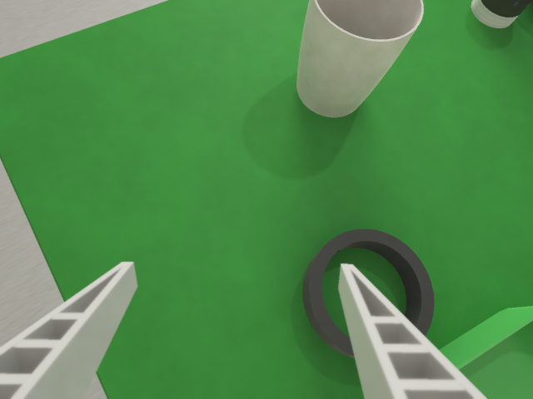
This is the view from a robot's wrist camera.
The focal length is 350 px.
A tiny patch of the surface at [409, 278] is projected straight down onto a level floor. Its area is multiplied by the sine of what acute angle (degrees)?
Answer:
0
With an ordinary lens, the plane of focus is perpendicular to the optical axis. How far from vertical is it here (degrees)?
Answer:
68
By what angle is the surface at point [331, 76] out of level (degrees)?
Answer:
86
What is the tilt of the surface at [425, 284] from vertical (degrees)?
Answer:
90
